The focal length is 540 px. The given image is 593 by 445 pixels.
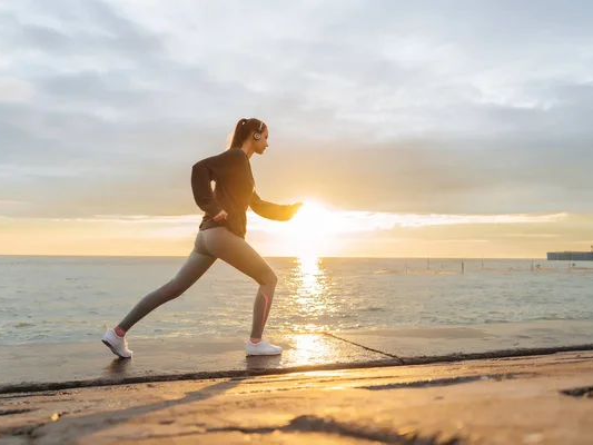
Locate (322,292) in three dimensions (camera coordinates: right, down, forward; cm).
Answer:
(196, 535, 4161)

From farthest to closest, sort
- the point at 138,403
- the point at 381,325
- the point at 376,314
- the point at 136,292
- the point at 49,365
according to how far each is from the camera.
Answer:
the point at 136,292, the point at 376,314, the point at 381,325, the point at 49,365, the point at 138,403

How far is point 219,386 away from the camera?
3.44m

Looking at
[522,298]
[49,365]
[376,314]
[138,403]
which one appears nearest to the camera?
[138,403]

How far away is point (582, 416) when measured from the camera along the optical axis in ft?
6.69

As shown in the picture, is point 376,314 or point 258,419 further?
point 376,314

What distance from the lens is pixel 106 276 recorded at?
261ft

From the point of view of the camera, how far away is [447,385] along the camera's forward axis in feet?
9.34

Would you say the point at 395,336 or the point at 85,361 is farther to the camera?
the point at 395,336

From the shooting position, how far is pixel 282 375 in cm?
397

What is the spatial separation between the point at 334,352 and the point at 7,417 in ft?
9.40

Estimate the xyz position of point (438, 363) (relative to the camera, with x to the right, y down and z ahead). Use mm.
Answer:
(1184, 1171, 4509)

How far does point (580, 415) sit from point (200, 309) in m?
21.9

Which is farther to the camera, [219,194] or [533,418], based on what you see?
[219,194]

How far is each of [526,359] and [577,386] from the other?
193cm

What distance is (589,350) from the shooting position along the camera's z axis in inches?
203

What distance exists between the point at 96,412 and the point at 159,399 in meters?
0.42

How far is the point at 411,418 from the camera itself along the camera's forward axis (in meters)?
2.04

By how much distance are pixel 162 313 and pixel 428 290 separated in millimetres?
29575

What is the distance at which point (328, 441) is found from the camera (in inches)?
74.4

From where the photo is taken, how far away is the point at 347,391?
270cm

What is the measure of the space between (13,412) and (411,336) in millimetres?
4132

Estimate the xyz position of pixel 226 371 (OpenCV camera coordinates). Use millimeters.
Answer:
(-525, 1112, 4043)
